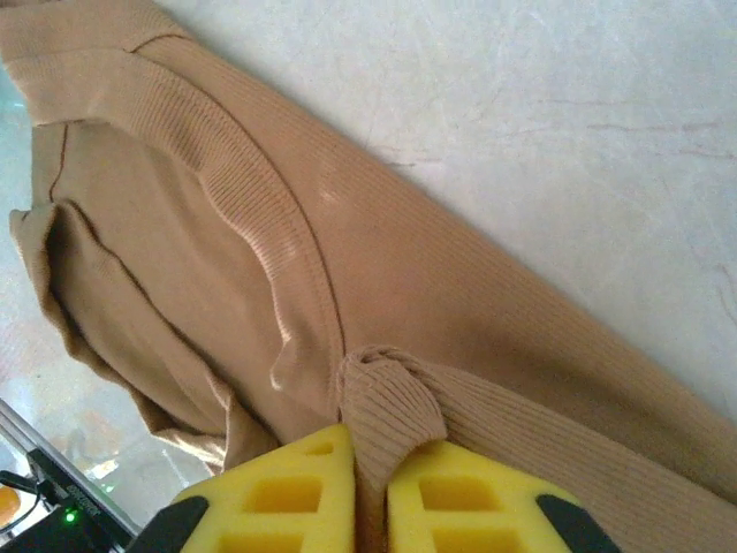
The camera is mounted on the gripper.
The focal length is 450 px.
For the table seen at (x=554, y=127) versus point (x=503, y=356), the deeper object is point (x=503, y=356).
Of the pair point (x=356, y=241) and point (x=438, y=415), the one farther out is point (x=356, y=241).
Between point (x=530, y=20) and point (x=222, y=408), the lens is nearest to point (x=530, y=20).
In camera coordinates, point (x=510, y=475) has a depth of 6.8 cm.
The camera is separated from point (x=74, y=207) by 22.0 cm.
